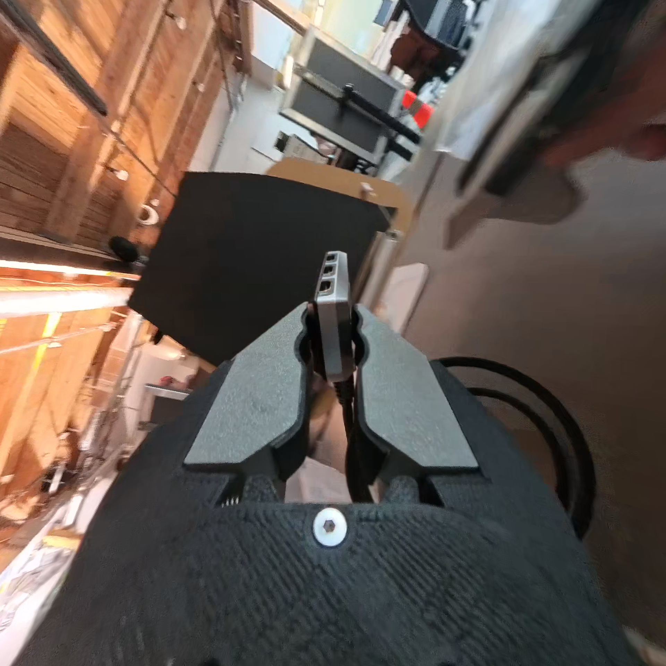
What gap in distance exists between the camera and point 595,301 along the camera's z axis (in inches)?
7.71

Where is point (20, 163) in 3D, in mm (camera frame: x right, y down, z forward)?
(-3001, -1623, 2682)

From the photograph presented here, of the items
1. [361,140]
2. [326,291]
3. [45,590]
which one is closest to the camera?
[326,291]

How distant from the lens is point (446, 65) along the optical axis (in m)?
2.105

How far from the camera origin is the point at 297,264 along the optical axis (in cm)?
38.4

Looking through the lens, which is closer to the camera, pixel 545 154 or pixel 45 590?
pixel 545 154

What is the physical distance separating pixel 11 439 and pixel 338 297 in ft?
17.852

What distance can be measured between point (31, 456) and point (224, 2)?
8104mm

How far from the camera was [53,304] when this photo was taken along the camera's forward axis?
263.2 cm

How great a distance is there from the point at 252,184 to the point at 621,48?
42.2 centimetres

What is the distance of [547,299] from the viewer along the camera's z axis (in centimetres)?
22.8

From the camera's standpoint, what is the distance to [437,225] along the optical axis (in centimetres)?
44.4

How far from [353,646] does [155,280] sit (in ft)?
1.920

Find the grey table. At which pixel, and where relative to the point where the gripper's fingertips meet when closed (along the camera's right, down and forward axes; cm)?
[522, 306], offset (16.9, -0.8, 9.6)

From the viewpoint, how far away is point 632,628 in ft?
0.425

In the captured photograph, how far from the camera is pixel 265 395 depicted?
0.266 ft

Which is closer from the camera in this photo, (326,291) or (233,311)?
(326,291)

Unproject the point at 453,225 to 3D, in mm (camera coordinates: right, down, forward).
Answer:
(83, -74, 194)

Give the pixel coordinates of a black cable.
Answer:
[348, 414]

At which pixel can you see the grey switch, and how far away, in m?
(333, 317), 0.115 m
